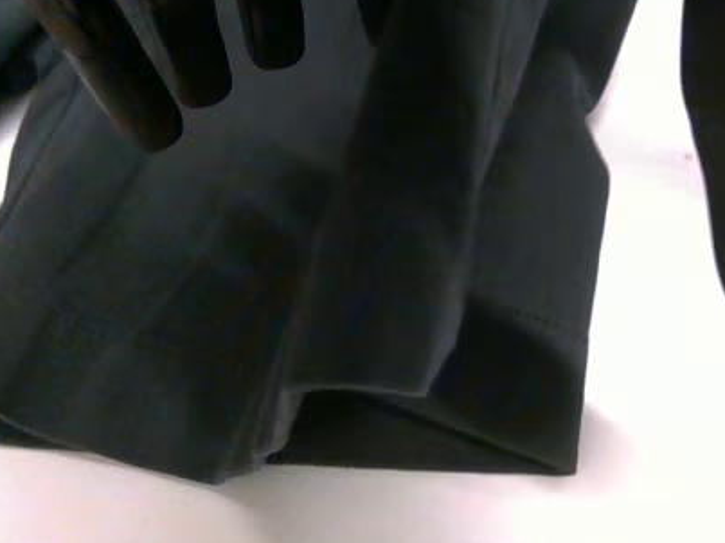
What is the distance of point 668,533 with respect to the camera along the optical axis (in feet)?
0.66

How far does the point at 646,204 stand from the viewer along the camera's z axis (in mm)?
257

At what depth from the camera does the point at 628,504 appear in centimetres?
20.6

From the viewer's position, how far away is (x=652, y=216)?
255 mm
